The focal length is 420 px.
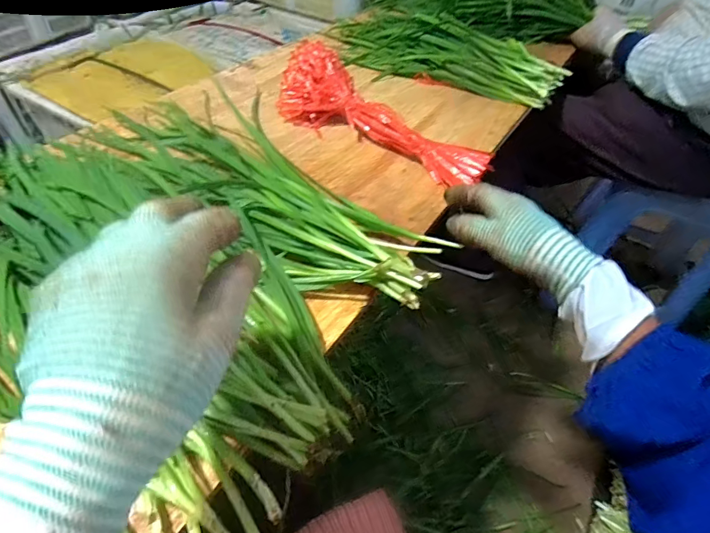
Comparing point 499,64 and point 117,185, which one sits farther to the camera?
point 499,64

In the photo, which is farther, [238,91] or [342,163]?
[238,91]

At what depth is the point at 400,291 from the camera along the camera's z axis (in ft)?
1.216

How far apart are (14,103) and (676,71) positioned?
1.620 metres

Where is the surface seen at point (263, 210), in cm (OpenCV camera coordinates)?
(-9.3, -5.7, 42.5)

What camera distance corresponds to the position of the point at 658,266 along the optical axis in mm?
1497

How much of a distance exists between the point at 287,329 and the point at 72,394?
0.198m

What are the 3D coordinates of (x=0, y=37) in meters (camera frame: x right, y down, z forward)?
(-1.015, -0.657, 1.197)

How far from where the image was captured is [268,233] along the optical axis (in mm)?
412

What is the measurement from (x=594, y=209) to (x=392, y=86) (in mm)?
784

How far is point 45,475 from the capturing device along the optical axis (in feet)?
0.442

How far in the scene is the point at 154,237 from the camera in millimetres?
177

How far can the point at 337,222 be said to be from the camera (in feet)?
1.320

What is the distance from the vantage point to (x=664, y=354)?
29.9cm

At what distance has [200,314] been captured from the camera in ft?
0.572

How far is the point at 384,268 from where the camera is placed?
36.6 cm

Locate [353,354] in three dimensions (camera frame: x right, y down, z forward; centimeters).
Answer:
(-0.5, 21.8, 103.5)

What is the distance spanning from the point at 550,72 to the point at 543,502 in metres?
0.848

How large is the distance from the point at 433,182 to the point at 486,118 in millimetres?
212

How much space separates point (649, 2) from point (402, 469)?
125.2cm

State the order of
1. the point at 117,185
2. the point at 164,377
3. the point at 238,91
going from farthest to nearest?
1. the point at 238,91
2. the point at 117,185
3. the point at 164,377

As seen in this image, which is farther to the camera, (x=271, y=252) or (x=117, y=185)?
(x=117, y=185)

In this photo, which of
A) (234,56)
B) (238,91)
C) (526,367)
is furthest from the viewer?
(234,56)
